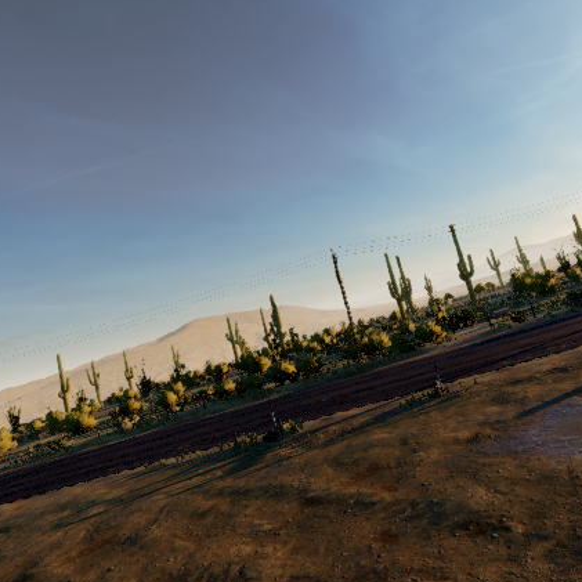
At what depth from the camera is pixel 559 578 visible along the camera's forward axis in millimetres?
5739

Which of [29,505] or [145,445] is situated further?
[145,445]

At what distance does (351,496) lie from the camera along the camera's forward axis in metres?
10.2

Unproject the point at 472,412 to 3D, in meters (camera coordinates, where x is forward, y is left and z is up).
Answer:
(13.24, -5.51, -3.65)

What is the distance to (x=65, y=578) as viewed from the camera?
35.3 feet

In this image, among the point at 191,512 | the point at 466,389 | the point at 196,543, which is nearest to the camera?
the point at 196,543

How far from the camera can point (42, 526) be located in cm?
1545

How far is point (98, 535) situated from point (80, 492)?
583cm

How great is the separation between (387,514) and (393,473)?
193cm

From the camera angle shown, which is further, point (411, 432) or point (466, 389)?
point (466, 389)

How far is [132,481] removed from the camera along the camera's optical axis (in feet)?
57.2

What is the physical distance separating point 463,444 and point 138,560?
7.98m

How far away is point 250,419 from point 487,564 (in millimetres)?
16712

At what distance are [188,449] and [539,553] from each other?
15.6 metres

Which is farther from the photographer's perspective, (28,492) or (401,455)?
(28,492)

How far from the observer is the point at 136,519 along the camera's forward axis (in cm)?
1329

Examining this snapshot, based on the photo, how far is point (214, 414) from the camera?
2861 cm

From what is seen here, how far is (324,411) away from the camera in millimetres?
19105

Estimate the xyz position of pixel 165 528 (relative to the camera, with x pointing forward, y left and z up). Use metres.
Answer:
(11.91, 3.09, -5.96)

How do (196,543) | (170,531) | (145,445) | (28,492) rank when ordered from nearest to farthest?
(196,543)
(170,531)
(28,492)
(145,445)

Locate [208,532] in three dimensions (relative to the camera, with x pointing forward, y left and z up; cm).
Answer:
(1083, 184, -555)

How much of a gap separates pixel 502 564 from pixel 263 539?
194 inches

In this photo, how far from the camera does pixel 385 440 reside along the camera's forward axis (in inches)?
520
